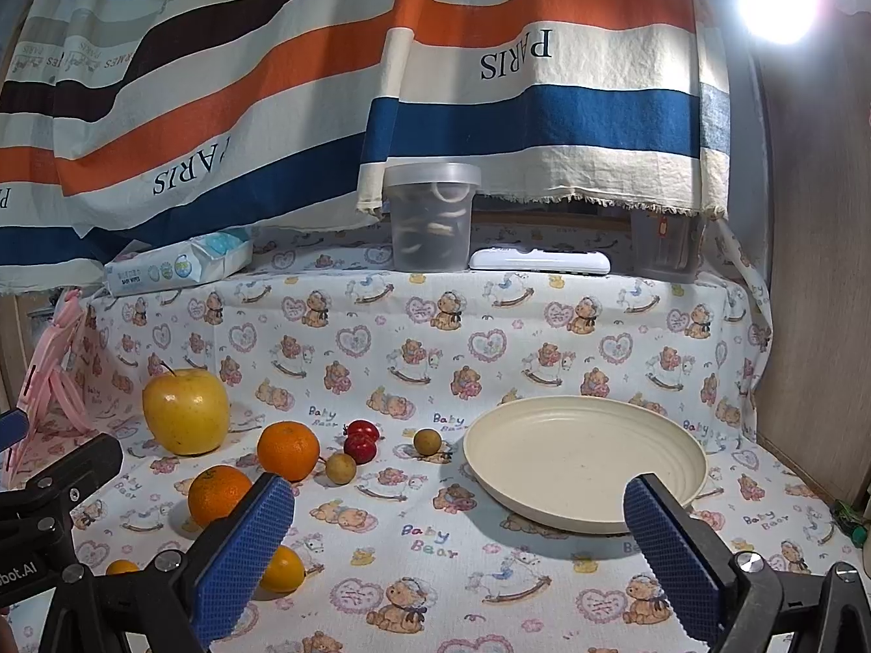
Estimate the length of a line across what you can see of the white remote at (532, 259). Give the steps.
Actual size ~ 13.8 cm
Edges: (471, 257), (609, 263)
Size in pixels = sqrt((609 - 471)**2 + (263 - 257)**2) = 138 px
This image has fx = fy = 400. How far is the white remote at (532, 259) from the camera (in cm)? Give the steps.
Depth = focal length * actual size / size in pixels = 400 * 13.8 / 138 = 40.0 cm
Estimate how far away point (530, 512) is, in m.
0.23
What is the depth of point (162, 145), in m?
0.34
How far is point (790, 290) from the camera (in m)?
0.31
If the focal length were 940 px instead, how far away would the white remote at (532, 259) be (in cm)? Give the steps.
Depth = focal length * actual size / size in pixels = 940 * 13.8 / 138 = 94.0 cm
